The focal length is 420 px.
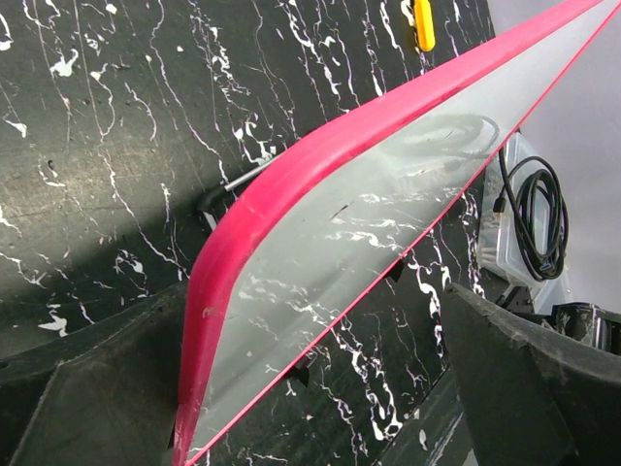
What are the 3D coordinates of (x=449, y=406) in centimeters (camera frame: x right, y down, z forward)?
(17.3, 21.6, 51.1)

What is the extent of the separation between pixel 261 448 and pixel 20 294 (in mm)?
206

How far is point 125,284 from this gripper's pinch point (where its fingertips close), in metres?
0.18

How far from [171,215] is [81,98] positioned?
0.09 meters

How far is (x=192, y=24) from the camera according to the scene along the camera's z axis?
32.0cm

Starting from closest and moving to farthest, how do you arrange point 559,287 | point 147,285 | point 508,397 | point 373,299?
1. point 508,397
2. point 147,285
3. point 373,299
4. point 559,287

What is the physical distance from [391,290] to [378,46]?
0.892 feet

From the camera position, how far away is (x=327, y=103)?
0.41 m

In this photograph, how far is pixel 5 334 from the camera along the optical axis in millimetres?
233

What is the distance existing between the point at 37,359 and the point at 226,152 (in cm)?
26.5

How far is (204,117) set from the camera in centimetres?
32.1

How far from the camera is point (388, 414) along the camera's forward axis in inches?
17.09

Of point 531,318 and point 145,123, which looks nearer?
point 145,123

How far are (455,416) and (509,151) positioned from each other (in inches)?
14.43

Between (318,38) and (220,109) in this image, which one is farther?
(318,38)

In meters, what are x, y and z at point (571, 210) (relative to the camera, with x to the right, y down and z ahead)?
(0.472, -0.041, 0.734)

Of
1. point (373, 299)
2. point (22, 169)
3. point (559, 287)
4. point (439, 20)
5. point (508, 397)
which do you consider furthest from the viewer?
point (559, 287)

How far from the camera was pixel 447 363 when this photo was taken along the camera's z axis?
20.26 inches

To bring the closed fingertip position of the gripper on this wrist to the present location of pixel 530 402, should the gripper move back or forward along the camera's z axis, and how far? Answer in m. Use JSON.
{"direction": "back", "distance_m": 0.068}

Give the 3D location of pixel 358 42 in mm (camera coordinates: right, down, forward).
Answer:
(51, -203, 445)

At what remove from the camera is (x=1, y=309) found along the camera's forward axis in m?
0.23

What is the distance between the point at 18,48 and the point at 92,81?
0.04 meters

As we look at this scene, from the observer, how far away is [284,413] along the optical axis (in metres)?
0.35

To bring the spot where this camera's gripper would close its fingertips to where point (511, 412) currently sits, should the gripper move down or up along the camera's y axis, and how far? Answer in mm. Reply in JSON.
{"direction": "down", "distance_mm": 20}

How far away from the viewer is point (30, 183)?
9.69 inches

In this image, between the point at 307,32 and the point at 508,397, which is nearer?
the point at 508,397

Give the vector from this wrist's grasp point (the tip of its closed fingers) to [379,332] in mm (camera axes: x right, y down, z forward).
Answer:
(70, 85, 285)
